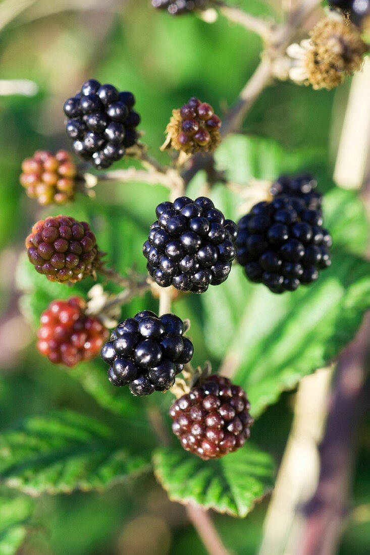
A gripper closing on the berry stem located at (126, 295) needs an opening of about 0.002 metres.
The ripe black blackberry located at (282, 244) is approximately 0.017 metres in width.
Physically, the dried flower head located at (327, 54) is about 0.014 metres in length.
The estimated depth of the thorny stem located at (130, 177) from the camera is 0.151 metres.
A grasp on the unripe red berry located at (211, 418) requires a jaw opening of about 0.014 metres.
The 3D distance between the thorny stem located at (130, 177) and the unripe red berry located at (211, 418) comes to 0.047 metres.
